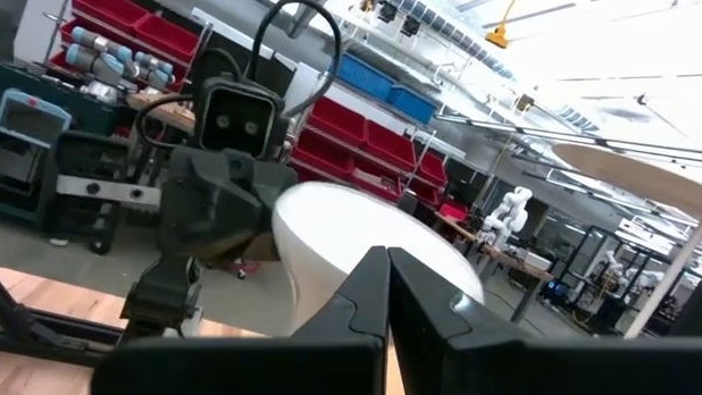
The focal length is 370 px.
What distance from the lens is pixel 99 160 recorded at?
0.211 m

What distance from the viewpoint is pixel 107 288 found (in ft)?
5.871

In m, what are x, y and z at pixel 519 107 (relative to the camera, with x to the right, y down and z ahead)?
(2.047, -1.096, 4.435)

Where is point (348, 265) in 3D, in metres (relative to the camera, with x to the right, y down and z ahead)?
(-0.001, 0.023, 0.127)

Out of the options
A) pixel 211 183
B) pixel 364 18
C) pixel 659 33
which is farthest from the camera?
pixel 364 18

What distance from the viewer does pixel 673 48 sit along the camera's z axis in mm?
2786

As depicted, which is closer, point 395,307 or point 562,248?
point 395,307

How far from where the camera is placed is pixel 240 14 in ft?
12.850

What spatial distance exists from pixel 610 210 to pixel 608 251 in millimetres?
545

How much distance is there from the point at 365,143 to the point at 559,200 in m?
3.183

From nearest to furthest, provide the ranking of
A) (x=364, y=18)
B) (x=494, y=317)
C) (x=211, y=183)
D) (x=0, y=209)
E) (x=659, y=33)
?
(x=494, y=317) → (x=211, y=183) → (x=0, y=209) → (x=659, y=33) → (x=364, y=18)

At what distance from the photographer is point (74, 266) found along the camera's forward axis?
1836 mm

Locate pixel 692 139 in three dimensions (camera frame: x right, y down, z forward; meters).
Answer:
(3.396, -0.582, 3.612)

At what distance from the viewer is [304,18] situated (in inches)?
165.29

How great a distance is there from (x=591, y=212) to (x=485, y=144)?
5.673ft

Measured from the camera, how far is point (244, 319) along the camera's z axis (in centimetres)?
212.4

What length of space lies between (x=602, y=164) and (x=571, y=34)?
313.9 cm

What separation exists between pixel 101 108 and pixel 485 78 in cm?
387.5

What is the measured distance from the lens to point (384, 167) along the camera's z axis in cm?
338.7

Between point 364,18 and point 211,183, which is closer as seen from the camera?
point 211,183

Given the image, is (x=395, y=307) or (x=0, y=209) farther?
(x=0, y=209)

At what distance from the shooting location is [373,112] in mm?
3387

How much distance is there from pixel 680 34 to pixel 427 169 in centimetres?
211.3
